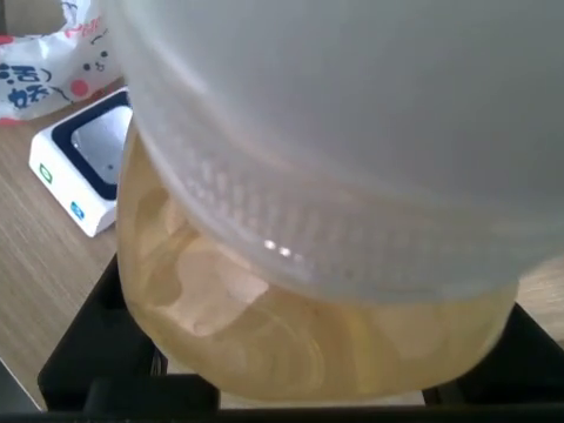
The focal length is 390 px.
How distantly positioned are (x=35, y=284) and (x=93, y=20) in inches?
9.16

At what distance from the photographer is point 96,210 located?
32.3 centimetres

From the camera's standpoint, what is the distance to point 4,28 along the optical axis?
1.072 feet

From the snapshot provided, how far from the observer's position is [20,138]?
14.14 inches

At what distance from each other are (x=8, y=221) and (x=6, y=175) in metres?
0.047

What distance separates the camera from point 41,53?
0.284 meters

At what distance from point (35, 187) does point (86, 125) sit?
82 mm

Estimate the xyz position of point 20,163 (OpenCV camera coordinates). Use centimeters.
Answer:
(-25.4, -4.6, 35.1)

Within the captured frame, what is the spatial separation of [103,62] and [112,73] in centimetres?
2.7

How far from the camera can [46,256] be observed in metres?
0.333

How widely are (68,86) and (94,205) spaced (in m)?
0.124

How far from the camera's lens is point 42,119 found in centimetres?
37.6

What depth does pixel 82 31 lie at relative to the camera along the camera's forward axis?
0.296m

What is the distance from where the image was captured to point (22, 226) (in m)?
0.332

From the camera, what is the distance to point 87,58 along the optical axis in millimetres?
330

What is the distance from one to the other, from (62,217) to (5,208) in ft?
0.161

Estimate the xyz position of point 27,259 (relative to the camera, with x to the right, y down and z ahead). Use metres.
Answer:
(-0.228, 0.043, 0.324)

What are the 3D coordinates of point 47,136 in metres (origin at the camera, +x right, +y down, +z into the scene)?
(-0.205, -0.066, 0.319)
